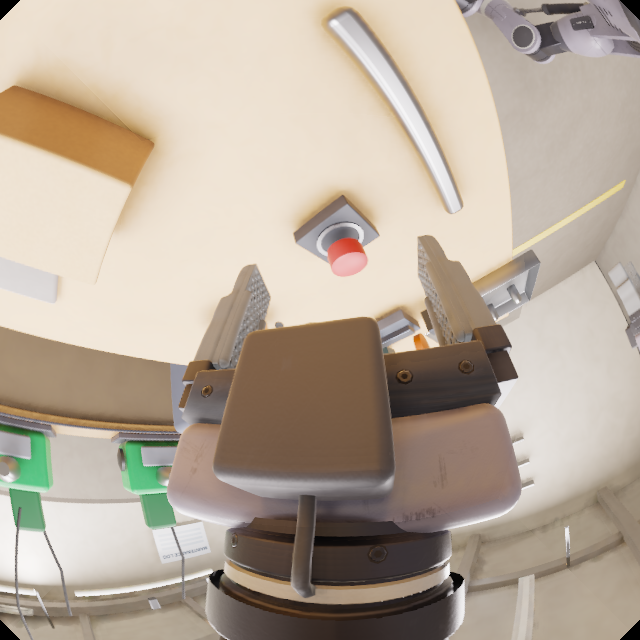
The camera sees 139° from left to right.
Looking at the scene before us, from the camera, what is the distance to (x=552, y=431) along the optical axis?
3020 millimetres

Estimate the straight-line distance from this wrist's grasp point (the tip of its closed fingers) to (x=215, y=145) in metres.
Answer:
0.204

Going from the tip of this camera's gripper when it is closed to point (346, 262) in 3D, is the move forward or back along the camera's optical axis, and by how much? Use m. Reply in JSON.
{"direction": "forward", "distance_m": 0.167}

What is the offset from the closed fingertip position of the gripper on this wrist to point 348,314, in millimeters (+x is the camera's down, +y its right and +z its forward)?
(18, 60, 499)

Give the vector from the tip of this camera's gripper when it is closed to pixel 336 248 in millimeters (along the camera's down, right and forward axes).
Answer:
(-58, 10, 168)

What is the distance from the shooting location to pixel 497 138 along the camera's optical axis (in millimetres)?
255

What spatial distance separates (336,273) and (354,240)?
4.9 centimetres

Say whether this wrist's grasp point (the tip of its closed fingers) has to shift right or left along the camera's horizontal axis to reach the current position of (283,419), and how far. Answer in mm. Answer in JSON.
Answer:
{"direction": "left", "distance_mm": 17}

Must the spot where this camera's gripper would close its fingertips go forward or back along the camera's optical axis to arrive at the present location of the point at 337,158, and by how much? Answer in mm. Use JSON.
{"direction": "forward", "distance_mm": 117}

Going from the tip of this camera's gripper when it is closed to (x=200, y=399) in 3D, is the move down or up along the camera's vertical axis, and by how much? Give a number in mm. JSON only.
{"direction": "down", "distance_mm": 57}

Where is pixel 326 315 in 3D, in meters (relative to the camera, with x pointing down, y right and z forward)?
(-0.011, 0.016, 0.630)

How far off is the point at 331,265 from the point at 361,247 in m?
0.045

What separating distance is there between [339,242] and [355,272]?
0.155 ft

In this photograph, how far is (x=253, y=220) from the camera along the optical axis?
1.079ft

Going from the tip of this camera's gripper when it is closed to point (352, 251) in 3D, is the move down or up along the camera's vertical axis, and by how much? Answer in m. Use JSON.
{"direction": "up", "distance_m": 0.053}

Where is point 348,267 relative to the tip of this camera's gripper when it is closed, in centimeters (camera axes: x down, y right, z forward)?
(-3.6, 2.5, 17.8)

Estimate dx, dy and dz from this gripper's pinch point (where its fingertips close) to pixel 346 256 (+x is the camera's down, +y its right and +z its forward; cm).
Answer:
(-4.6, 2.1, 16.1)

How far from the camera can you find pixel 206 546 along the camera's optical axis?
4172mm

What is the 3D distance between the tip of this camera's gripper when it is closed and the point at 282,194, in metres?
0.203

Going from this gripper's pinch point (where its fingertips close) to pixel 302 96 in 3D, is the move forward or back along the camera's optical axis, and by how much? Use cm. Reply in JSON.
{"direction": "forward", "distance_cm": 3.9}
